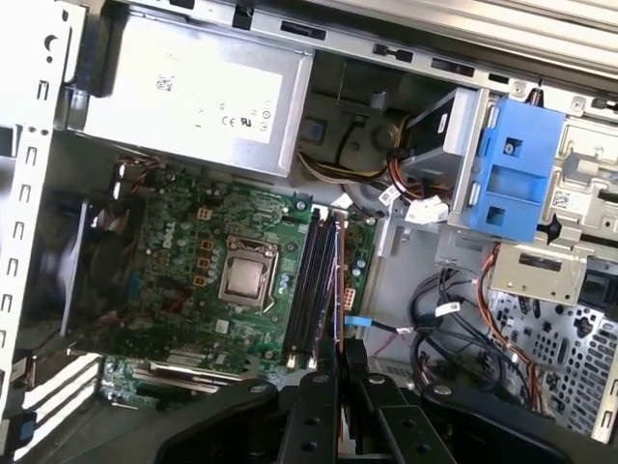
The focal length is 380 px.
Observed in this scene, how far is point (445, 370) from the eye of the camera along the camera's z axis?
0.39 metres

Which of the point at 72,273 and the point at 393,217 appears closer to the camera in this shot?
the point at 72,273

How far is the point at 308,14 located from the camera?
220 millimetres

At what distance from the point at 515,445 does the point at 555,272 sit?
0.20 meters

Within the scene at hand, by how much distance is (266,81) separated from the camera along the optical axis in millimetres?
234

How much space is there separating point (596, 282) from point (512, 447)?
0.24m

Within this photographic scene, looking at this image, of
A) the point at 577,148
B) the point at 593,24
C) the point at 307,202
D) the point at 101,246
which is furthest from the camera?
the point at 307,202

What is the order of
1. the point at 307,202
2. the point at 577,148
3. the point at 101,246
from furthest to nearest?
the point at 307,202 → the point at 101,246 → the point at 577,148

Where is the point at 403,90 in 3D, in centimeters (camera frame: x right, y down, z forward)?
(7.0, -10.9, 28.6)

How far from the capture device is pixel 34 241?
225mm

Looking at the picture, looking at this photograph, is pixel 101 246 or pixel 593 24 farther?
pixel 101 246

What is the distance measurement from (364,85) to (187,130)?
11.3cm

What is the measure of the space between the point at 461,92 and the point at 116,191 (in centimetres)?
27.6

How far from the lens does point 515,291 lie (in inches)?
9.71

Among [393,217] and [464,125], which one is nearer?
[464,125]

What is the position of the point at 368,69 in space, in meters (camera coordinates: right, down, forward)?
(0.036, -0.103, 0.234)

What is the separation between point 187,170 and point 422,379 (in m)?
0.30

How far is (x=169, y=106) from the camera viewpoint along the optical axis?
233 mm

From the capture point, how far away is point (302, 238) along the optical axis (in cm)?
38.6

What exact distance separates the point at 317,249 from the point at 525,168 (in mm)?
202

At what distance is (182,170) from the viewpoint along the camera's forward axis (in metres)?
0.38

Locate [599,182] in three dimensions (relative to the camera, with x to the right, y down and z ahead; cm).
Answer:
(18.7, -3.5, 24.3)

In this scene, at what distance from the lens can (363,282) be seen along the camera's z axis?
396 millimetres
